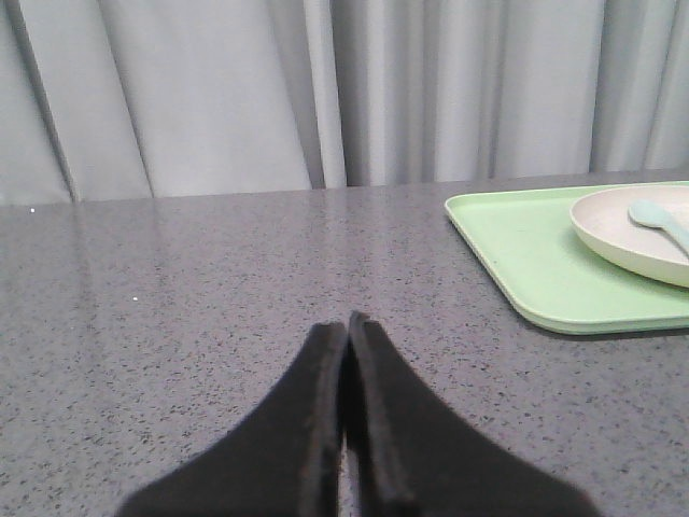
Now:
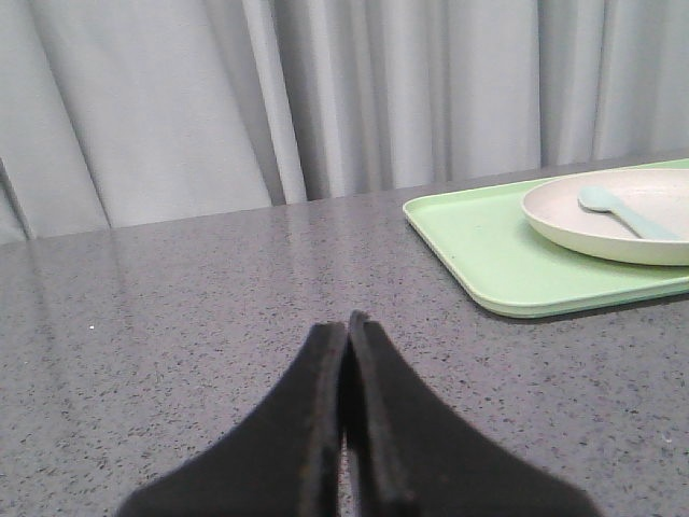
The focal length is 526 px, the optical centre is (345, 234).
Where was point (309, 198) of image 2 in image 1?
[349, 184]
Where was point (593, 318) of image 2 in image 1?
[639, 340]
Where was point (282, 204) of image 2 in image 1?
[322, 188]
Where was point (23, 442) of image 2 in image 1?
[69, 408]
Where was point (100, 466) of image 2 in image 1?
[143, 441]
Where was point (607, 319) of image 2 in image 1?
[654, 343]
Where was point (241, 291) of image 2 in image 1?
[280, 276]
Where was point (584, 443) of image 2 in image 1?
[625, 470]
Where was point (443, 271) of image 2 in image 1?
[483, 275]
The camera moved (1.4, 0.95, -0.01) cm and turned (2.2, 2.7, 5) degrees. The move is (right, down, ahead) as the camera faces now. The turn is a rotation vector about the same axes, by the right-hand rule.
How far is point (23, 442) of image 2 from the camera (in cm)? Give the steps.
In image 1: (69, 408)
Lens distortion: small
With the camera's turn undone = (69, 408) rotated by (-2.2, -2.7, -5) degrees = (50, 461)
Parallax in x = 50 - 23 = 27 px
Pixels from centre = 50 - 345 = -295 px
Depth = (focal length * move right - pixels from centre * move ahead) / parallax = (526 * 1.4 - (-295) * (-0.01)) / 27 = (736.4 - 2.95) / 27 = 733.45 / 27 = 27.2 cm
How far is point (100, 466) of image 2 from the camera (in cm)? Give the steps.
In image 1: (143, 441)
Lens distortion: small
With the camera's turn undone = (143, 441) rotated by (-2.2, -2.7, -5) degrees = (131, 488)
Parallax in x = 131 - 100 = 31 px
Pixels from centre = 131 - 345 = -214 px
Depth = (focal length * move right - pixels from centre * move ahead) / parallax = (526 * 1.4 - (-214) * (-0.01)) / 31 = (736.4 - 2.14) / 31 = 734.26 / 31 = 23.7 cm
